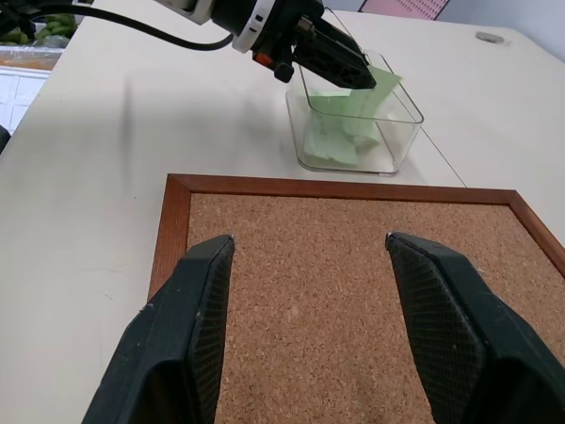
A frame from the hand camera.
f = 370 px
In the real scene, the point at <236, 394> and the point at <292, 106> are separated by 10.7in, point to point.
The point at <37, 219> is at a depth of 9.3in.
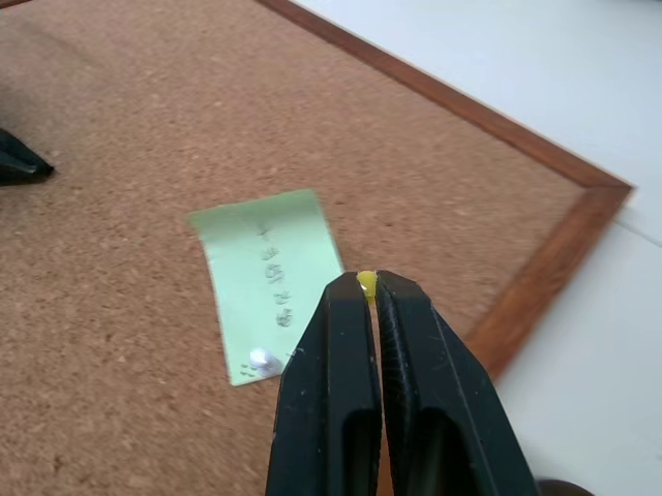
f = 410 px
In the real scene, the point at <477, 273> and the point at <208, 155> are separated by 5.5in, point to point.
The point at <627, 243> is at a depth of 7.7in.
